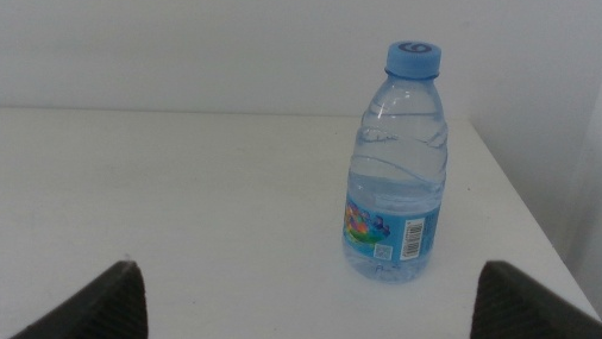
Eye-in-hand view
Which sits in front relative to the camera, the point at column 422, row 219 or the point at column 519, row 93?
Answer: The point at column 422, row 219
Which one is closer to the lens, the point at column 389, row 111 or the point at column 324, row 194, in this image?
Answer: The point at column 389, row 111
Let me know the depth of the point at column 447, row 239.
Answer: 437 mm
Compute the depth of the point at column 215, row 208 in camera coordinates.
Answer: 458 mm
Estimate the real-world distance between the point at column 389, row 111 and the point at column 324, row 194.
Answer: 167 mm
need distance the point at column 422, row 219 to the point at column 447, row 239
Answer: 91 mm
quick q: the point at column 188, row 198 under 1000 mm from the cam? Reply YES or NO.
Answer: YES
